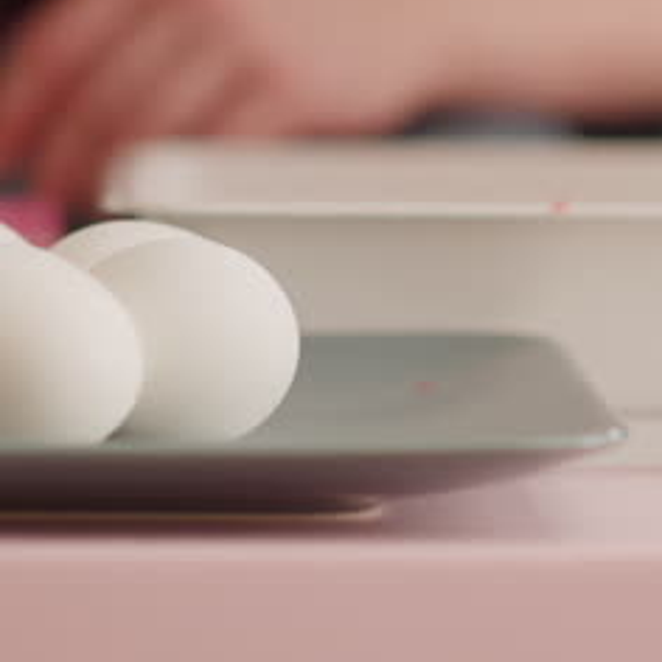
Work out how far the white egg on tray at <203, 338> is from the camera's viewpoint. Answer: The white egg on tray at <203, 338> appears at a camera distance of 76.2 cm.
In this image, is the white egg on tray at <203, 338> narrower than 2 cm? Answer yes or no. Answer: No.
